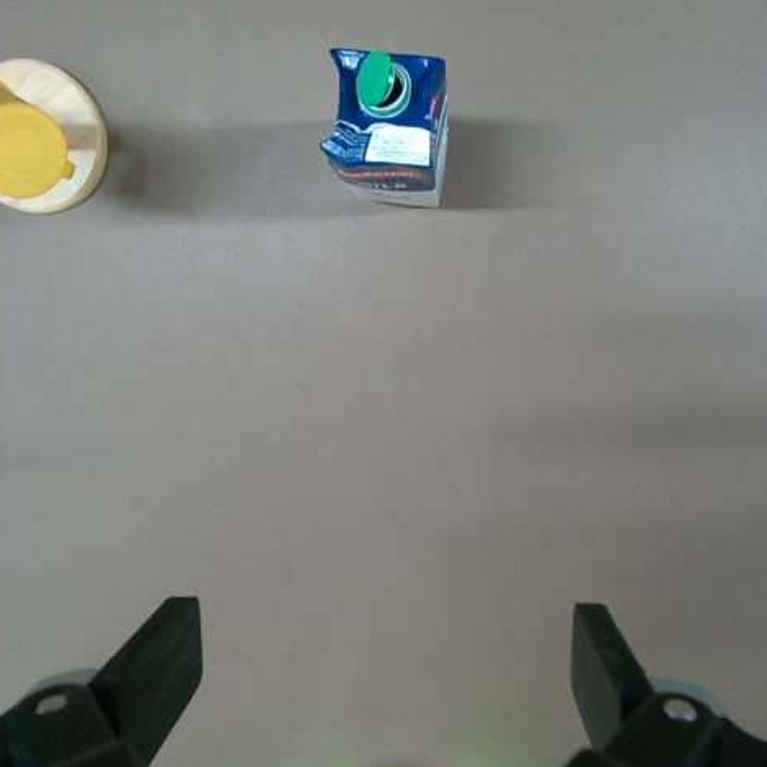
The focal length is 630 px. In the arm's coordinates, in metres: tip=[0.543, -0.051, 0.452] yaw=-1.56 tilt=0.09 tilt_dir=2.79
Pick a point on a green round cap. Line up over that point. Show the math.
Green round cap: at (377, 66)
Going straight down, the gripper lands at: (431, 383)
Error right in the picture ≈ -0.024 m
Error up in the picture ≈ 0.220 m
Picture right, in the arm's axes = (cos(yaw), sin(yaw)) = (cos(-1.56), sin(-1.56)) = (0.011, -1.000)
Picture up, in the arm's axes = (-sin(yaw), cos(yaw)) = (1.000, 0.011)
Move = error right * picture right + error up * picture up = -0.024 * (0.011, -1.000) + 0.220 * (1.000, 0.011) = (0.220, 0.026) m
New position = tip + move = (0.543, -0.051) + (0.220, 0.026) = (0.763, -0.025) m
Distance to move = sqrt(0.220^2 + 0.026^2) = 0.222 m
Lined up before moving (within 0.02 m)? 0.222 >= 0.02, so no
